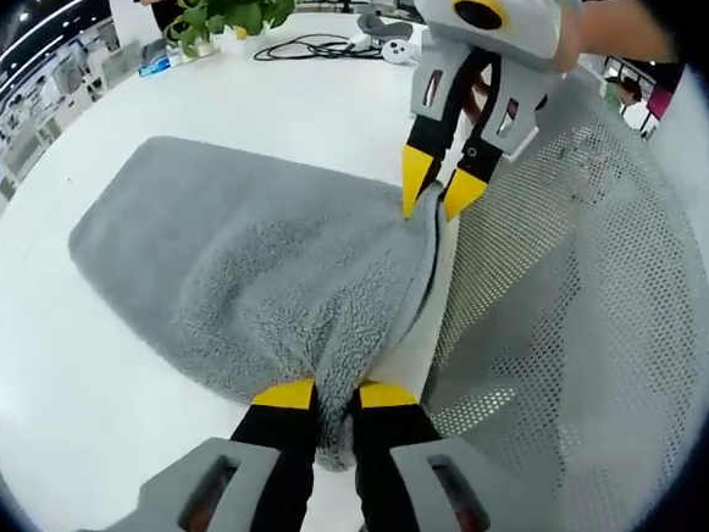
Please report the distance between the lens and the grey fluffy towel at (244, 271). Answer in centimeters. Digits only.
14.9

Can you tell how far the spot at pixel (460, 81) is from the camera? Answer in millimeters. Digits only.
126

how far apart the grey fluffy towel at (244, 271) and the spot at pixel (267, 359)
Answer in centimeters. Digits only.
5.6

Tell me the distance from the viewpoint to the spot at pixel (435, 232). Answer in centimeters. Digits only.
13.9

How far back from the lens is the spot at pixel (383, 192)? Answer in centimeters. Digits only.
18.8

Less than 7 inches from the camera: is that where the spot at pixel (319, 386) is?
yes

